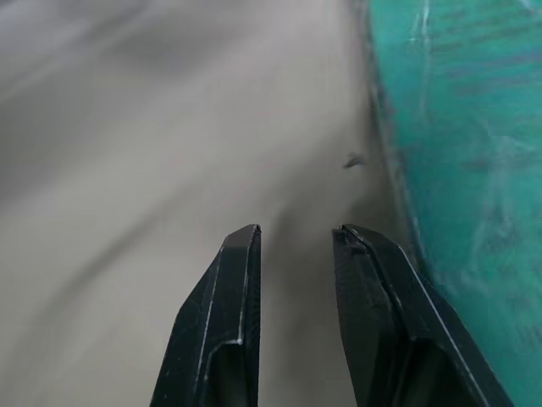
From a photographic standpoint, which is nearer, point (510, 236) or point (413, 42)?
point (510, 236)

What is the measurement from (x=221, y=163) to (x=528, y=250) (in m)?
0.101

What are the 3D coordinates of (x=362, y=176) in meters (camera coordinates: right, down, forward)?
(0.032, -0.010, 0.114)

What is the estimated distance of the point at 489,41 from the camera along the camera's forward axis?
0.379ft

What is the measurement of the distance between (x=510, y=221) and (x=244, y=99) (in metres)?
0.107

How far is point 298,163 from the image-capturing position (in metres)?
0.127

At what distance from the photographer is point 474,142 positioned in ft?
0.330

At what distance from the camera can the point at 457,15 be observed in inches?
4.84

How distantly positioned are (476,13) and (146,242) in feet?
0.484

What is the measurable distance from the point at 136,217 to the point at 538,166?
132 mm

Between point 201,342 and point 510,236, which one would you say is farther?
point 510,236

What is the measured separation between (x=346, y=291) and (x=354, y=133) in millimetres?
66

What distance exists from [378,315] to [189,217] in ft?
0.268

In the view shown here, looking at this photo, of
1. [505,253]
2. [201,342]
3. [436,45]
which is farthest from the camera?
[436,45]

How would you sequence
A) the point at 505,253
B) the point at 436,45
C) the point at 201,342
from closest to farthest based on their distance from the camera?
the point at 201,342
the point at 505,253
the point at 436,45

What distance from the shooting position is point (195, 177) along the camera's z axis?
13.1 cm

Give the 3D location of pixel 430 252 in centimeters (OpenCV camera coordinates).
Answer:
(4.4, 1.3, 8.8)

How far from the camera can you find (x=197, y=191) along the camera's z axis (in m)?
0.128

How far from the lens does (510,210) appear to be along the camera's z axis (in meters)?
0.089

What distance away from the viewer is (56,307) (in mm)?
114

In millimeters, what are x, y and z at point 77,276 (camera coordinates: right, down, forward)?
(-68, 26, 119)

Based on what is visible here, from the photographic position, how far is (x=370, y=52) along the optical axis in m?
0.135
